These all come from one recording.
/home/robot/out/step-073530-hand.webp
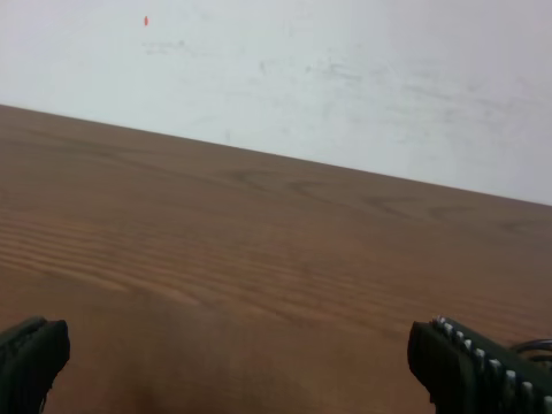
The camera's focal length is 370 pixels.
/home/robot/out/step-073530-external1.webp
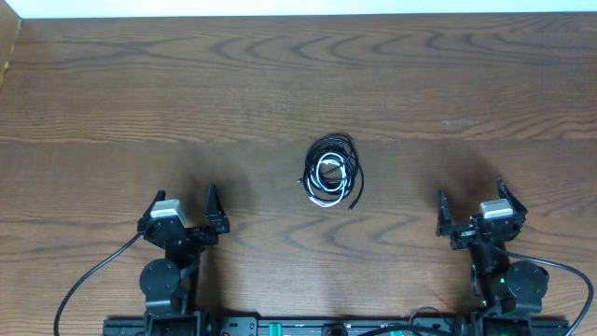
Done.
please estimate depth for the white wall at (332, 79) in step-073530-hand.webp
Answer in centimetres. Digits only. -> 55.5
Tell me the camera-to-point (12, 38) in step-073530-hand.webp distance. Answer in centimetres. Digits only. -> 51.8
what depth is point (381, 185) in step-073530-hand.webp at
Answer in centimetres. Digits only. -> 60.1
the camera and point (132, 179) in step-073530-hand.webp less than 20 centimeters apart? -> No.
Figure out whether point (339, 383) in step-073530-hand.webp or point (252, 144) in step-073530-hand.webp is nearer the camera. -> point (339, 383) in step-073530-hand.webp
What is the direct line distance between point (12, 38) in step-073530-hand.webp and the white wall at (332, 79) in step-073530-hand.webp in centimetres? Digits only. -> 48.0
